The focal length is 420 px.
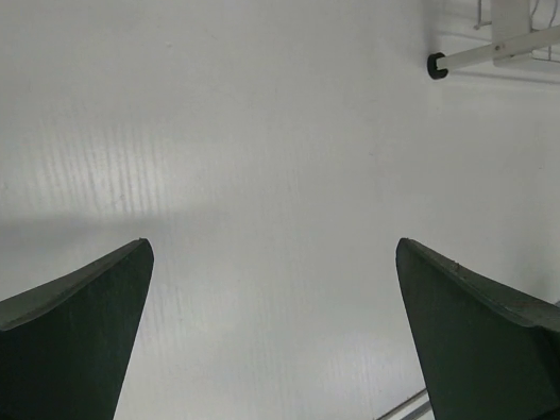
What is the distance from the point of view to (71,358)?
3.66 inches

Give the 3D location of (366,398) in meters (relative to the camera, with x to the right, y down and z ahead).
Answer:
(0.073, 0.158, 0.353)

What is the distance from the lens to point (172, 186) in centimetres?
24.5

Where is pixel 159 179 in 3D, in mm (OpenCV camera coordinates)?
(-69, -18, 241)

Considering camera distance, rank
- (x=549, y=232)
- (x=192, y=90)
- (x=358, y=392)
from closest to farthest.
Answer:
(x=192, y=90)
(x=358, y=392)
(x=549, y=232)

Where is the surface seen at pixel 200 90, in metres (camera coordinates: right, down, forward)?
(-0.048, -0.072, 0.251)

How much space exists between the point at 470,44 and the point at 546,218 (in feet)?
0.839

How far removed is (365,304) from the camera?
34.5 cm

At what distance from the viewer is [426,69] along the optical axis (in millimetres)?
371

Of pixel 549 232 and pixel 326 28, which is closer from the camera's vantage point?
pixel 326 28

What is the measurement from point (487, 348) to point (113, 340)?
0.309 ft

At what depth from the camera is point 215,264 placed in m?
0.265

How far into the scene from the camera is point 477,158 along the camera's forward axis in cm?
42.7

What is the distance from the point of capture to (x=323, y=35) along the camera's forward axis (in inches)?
11.87

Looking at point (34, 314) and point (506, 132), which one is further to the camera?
point (506, 132)

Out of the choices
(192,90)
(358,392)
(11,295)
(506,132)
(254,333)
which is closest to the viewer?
(11,295)

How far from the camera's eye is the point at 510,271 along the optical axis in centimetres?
47.9

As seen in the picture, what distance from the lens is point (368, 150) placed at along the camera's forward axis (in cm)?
33.5

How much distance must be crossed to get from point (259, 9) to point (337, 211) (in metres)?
0.153

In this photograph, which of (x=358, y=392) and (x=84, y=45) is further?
(x=358, y=392)

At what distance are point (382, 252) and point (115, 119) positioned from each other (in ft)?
0.762

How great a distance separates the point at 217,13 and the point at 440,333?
225 millimetres

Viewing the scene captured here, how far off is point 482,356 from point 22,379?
0.091 m
